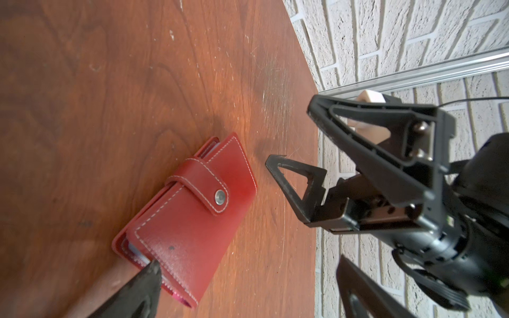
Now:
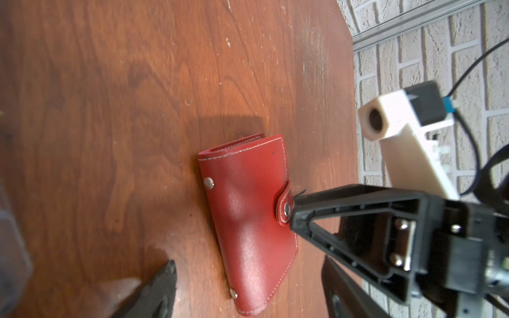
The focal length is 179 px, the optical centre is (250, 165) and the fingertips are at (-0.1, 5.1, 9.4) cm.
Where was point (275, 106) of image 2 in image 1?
[222, 117]
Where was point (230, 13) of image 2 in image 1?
[181, 12]
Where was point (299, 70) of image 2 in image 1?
[257, 95]
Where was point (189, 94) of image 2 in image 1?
[99, 59]
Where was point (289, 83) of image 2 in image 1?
[244, 102]
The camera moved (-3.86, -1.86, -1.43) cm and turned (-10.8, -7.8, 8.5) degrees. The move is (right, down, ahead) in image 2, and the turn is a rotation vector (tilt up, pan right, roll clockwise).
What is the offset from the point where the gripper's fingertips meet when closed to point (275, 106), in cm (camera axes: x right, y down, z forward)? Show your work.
Match in image 1: (222, 117)
Lens distortion: small
With the camera's turn undone = (222, 117) rotated by (10.8, 7.8, -8.5) degrees = (236, 83)
Shift in x = 236 - 275 = -39 px
Pixels from centre = 236 - 250 = -14 px
Depth = (focal length × move right - pixels from centre × move ahead) / shift = (179 × (-3.86) - (-14) × (-1.43)) / (-39) = (-690.94 - 20.02) / (-39) = -710.96 / (-39) = 18.2 cm
Right of the camera ≈ 2.6 cm
Down from the camera ≈ -5.6 cm
Offset = (right, down, depth) - fingertips = (2.6, -5.6, 18.2) - (-0.1, 5.1, 9.4) = (2.7, -10.7, 8.8) cm
Between the fingers? no
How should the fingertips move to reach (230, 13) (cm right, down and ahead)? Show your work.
Match in image 1: (181, 12)
Lens distortion: small
With the camera's turn undone = (181, 12) rotated by (10.8, 7.8, -8.5) degrees = (170, -33)
Shift in x = 170 - 230 = -60 px
Pixels from centre = 170 - 250 = -80 px
Depth = (focal length × move right - pixels from centre × move ahead) / shift = (179 × (-3.86) - (-80) × (-1.43)) / (-60) = (-690.94 - 114.4) / (-60) = -805.34 / (-60) = 13.4 cm
Right of the camera ≈ -1.5 cm
Down from the camera ≈ -10.7 cm
Offset = (right, down, depth) - fingertips = (-1.5, -10.7, 13.4) - (-0.1, 5.1, 9.4) = (-1.4, -15.8, 4.0) cm
Between the fingers? no
